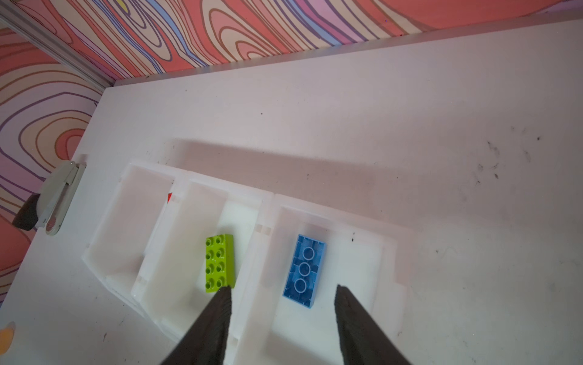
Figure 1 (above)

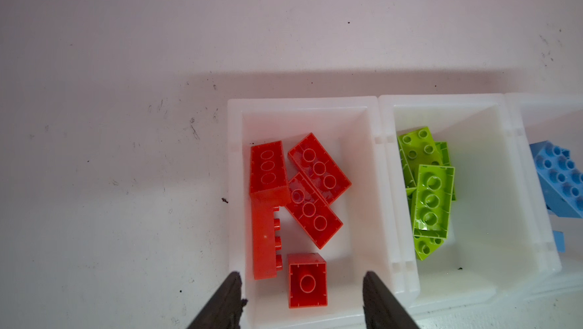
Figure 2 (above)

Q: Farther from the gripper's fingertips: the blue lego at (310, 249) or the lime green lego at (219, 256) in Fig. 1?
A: the lime green lego
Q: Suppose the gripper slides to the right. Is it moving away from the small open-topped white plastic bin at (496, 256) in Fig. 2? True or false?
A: false
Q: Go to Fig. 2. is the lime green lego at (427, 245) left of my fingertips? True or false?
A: false
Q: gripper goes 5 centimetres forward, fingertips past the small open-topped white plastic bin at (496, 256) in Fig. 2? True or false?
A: false
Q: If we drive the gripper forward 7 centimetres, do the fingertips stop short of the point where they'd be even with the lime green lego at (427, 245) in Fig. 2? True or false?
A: true
